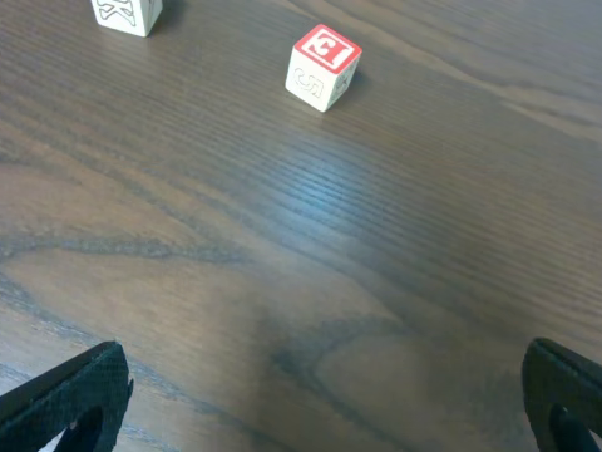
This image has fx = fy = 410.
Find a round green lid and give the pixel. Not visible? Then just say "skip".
skip

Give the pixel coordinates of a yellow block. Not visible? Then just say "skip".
skip

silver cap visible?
Nope.

